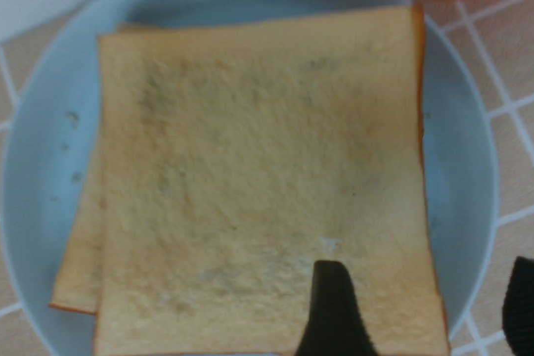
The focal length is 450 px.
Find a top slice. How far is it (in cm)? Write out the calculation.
Position in the image: (251, 173)
Endpoints: (79, 208), (424, 180)
Size in the image = √((424 - 79)² + (208 - 180)²) = 346 px
True size ≈ 12.3 cm
Distance = focal length · true size / size in the image = 450 · 12.3 / 346 = 16.0 cm
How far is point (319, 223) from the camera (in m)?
0.149
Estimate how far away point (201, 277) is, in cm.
15.1
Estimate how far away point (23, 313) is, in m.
0.189
